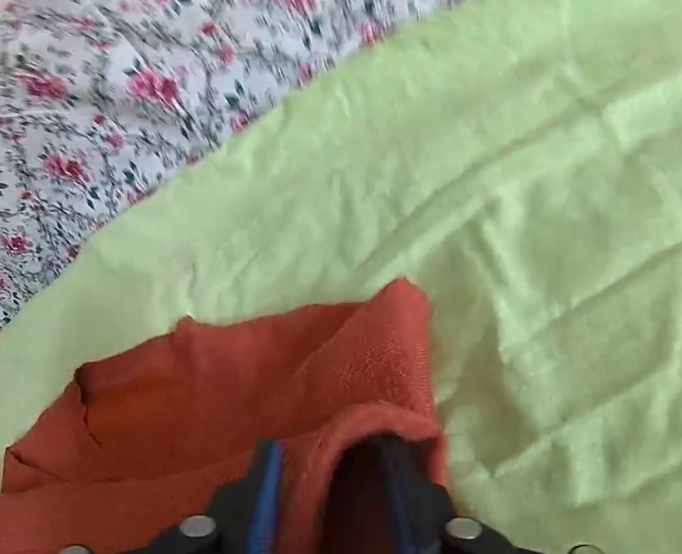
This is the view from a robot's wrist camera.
The direct distance between the sheet at (640, 232) and the point at (137, 273) works out to 15.7 in.
In the depth comparison of the sweater at (196, 396) and the floral quilt at (128, 62), the closer one is the sweater.
The point at (272, 465) is at a depth of 3.9 in.
In camera coordinates, the sheet at (640, 232) has a depth of 5.7 in.
Looking through the camera, the point at (233, 20) is about 12.5 in away.
Given the point at (137, 273) and the point at (399, 329), the farther one from the lens is the point at (137, 273).
Seen from the camera, the point at (515, 440) lies at a depth of 5.1 in.
